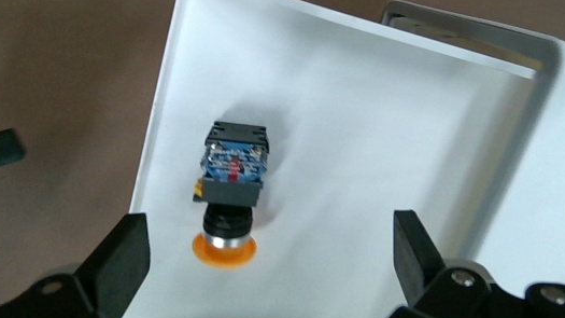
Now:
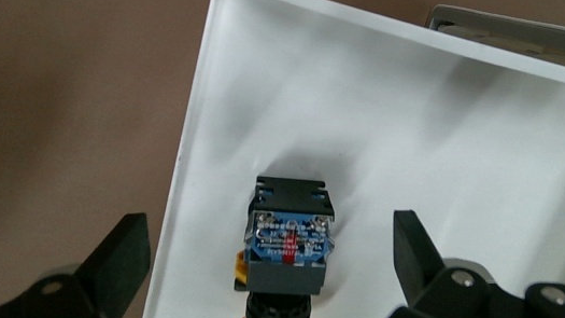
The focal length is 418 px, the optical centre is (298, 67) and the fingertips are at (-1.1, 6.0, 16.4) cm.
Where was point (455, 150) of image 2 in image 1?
[371, 107]
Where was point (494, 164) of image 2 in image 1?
[401, 119]
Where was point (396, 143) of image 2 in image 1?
[324, 100]
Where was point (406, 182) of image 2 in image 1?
[329, 128]
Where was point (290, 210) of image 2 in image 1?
[234, 140]
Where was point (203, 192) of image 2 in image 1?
[175, 134]
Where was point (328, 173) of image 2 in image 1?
[269, 119]
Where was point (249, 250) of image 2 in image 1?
[204, 171]
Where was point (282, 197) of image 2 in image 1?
[230, 134]
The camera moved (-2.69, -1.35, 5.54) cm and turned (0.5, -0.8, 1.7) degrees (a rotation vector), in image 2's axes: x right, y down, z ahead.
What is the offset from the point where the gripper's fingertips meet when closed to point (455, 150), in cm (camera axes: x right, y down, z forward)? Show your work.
Same point in image 1: (371, 107)
Lens distortion: small
Corrected for the turn = (371, 107) rotated by (-0.5, 0.8, -1.7) degrees = (378, 109)
Parallax in x = 378 - 455 = -77 px
Pixels from centre = 378 - 298 = 80 px
Depth = (focal length * move right - pixels from centre * move ahead) / parallax = (418 * (-2.69) - 80 * 5.54) / (-77) = (-1124.42 - 443.2) / (-77) = -1567.62 / (-77) = 20.4 cm
Right of the camera = (x - centre x) * depth / focal length = (455 - 298) * 20.4 / 418 = 7.7 cm
Down from the camera = (y - centre y) * depth / focal length = (150 - 67) * 20.4 / 418 = 4.1 cm
Offset = (right, down, depth) - fingertips = (7.7, 4.1, 20.4) - (-1.1, 6.0, 16.4) = (8.8, -1.9, 4.0) cm
Would closing now pinch that exact spot? no
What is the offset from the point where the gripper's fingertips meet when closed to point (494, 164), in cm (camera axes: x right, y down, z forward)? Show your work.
Same point in image 1: (401, 119)
Lens distortion: small
Corrected for the turn = (401, 119) rotated by (-0.5, 0.8, -1.7) degrees = (409, 120)
Parallax in x = 409 - 494 = -85 px
Pixels from centre = 409 - 298 = 111 px
Depth = (focal length * move right - pixels from centre * move ahead) / parallax = (418 * (-2.69) - 111 * 5.54) / (-85) = (-1124.42 - 614.94) / (-85) = -1739.36 / (-85) = 20.5 cm
Right of the camera = (x - centre x) * depth / focal length = (494 - 298) * 20.5 / 418 = 9.6 cm
Down from the camera = (y - centre y) * depth / focal length = (164 - 67) * 20.5 / 418 = 4.8 cm
Offset = (right, down, depth) - fingertips = (9.6, 4.8, 20.5) - (-1.1, 6.0, 16.4) = (10.7, -1.2, 4.1) cm
Would closing now pinch that exact spot? no
